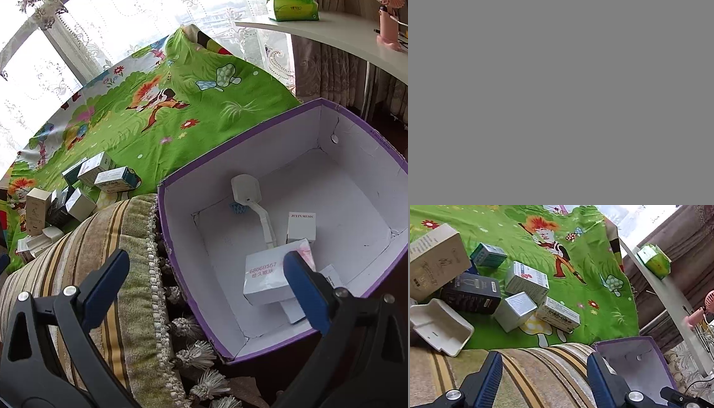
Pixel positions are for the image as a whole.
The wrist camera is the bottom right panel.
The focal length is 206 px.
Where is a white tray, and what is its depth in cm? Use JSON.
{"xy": [440, 326], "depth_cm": 21.3}
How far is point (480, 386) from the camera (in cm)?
8.7
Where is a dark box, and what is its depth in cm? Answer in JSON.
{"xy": [473, 293], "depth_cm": 24.9}
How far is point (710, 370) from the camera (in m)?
0.51
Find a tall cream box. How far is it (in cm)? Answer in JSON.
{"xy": [427, 265], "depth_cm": 19.5}
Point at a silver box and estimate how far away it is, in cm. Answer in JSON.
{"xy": [515, 310], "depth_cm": 27.1}
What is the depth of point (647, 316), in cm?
136.2
